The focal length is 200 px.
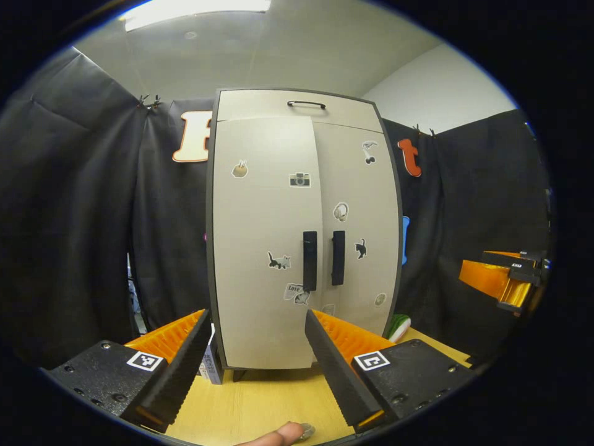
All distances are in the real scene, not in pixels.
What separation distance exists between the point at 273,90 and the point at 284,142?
0.235m

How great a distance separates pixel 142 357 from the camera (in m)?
0.049

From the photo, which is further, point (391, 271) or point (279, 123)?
point (391, 271)

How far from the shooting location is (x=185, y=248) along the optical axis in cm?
72.0

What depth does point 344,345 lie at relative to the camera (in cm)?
9.6

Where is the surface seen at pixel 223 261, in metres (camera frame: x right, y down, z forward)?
(-0.164, 0.099, 0.418)

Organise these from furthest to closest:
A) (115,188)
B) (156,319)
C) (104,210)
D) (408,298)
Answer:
(408,298), (156,319), (115,188), (104,210)

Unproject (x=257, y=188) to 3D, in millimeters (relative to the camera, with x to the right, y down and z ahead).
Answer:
(-86, -90, 432)

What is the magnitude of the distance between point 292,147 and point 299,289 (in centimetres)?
38.1

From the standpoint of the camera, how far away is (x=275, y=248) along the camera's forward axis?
1.421 feet

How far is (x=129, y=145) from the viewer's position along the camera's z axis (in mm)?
547

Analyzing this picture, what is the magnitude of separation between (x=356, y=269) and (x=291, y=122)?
0.462 metres

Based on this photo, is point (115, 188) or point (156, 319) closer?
point (115, 188)

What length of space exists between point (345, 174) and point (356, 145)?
11.4 cm

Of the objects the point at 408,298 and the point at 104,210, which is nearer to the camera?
the point at 104,210

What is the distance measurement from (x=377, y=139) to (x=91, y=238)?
957 millimetres

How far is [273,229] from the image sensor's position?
433 millimetres

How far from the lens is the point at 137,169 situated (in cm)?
61.9

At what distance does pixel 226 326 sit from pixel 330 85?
8.143 feet

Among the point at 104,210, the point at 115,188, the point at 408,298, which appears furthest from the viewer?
the point at 408,298

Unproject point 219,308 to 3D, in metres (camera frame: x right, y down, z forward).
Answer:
(-0.179, 0.240, 0.414)

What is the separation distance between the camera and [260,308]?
0.426m

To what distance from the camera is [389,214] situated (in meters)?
0.512
